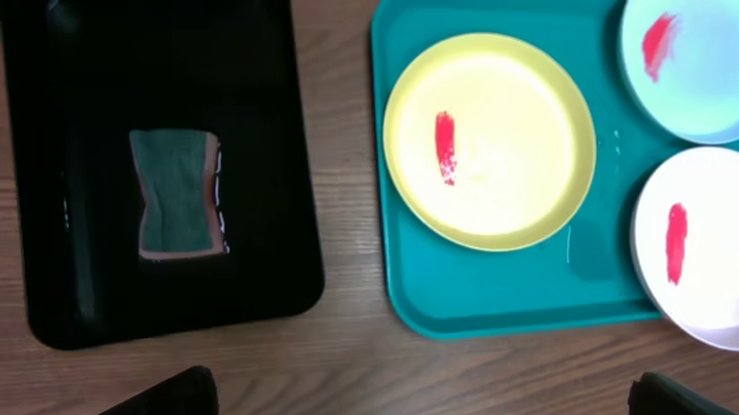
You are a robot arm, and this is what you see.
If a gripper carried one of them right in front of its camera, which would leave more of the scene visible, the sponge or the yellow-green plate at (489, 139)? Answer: the sponge
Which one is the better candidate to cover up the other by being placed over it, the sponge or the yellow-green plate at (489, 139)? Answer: the yellow-green plate
